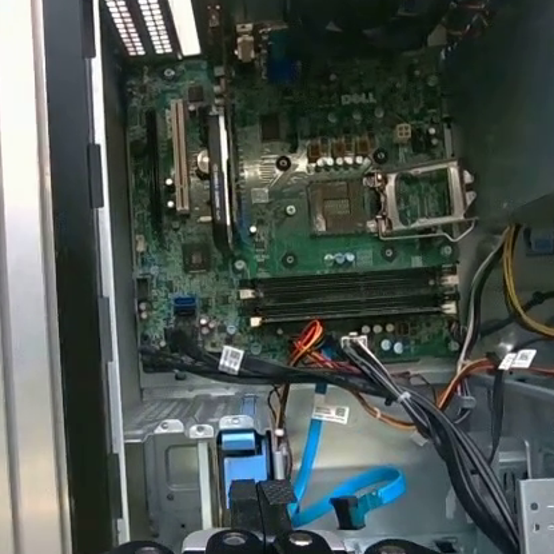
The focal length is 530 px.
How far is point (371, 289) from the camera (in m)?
0.39
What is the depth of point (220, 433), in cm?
26.8
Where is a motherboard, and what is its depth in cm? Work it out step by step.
Location: (299, 191)
Endpoints: (132, 192), (467, 200)
Size in pixels = sqrt((467 - 132)^2 + (200 - 192)^2) = 335 px
Real size: about 24.8 cm
Depth = focal length * real size / size in pixels = 530 * 24.8 / 335 = 39.2 cm
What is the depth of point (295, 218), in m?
0.41
